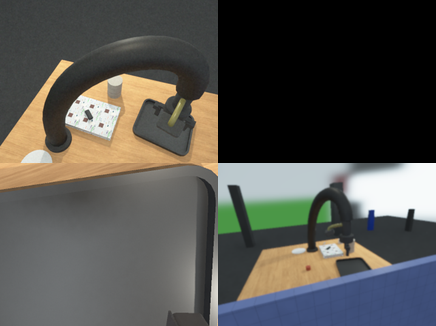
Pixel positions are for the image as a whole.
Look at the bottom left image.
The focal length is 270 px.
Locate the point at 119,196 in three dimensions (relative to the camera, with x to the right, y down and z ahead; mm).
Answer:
(7, -35, 202)

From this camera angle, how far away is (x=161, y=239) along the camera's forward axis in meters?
0.218

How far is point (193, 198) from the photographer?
20.9cm

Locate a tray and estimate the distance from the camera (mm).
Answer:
(91,262), 220 mm

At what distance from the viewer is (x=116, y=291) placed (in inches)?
9.11

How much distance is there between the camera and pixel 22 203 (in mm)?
197

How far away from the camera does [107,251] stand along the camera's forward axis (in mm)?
217

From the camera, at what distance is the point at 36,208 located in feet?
0.653

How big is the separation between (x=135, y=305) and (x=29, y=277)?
93 millimetres

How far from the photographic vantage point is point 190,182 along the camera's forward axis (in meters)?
0.204

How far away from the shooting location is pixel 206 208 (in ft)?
0.697

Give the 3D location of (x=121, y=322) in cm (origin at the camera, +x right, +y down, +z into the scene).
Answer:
(1.1, 7.0, 24.4)
